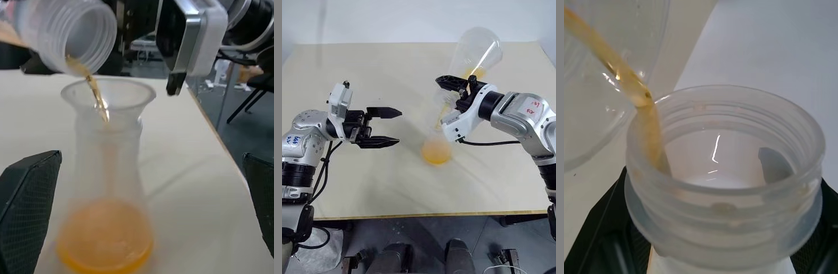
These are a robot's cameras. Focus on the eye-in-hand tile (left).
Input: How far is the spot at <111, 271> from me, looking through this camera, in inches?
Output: It's 8.2in away.
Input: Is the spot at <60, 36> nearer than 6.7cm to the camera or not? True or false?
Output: false
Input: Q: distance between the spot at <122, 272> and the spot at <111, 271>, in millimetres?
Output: About 9mm apart.
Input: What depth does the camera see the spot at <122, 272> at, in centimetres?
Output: About 20.9cm from the camera.
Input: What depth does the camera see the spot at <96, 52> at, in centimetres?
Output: 17.0cm, roughly.
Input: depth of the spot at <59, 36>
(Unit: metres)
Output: The depth is 0.152m.
